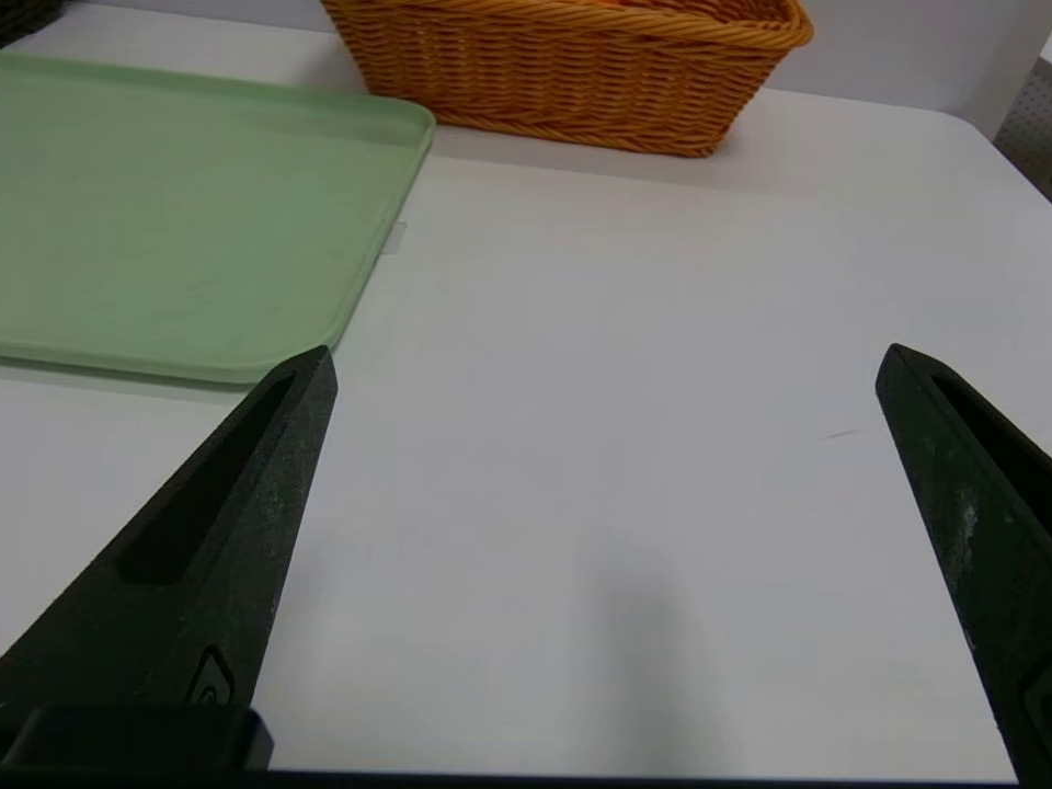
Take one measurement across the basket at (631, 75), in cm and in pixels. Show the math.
Physical span ≈ 24.0 cm
Edge pixels: (365, 78), (765, 78)
Span in the image = 765 - 365 = 400 px
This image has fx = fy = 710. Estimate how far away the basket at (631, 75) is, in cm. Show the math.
Depth = focal length * physical span / span in the image = 710 * 24.0 / 400 = 42.6 cm
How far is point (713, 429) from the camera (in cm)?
27.0
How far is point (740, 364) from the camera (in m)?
0.300
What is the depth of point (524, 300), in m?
0.318
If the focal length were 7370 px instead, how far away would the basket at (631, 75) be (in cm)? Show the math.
Depth = focal length * physical span / span in the image = 7370 * 24.0 / 400 = 442.2 cm
